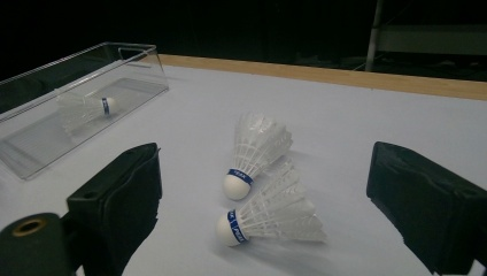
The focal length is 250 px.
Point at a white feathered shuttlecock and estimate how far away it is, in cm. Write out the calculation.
Pixel: (262, 136)
Edges: (232, 198), (271, 118)
Size in the image = √((271 − 232)² + (198 − 118)²) = 89 px
True size ≈ 8.2 cm
Depth = focal length × true size / size in the image = 250 × 8.2 / 89 = 23.0 cm
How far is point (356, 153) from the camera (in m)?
0.265
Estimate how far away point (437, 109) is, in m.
0.304
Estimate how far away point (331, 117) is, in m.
0.320
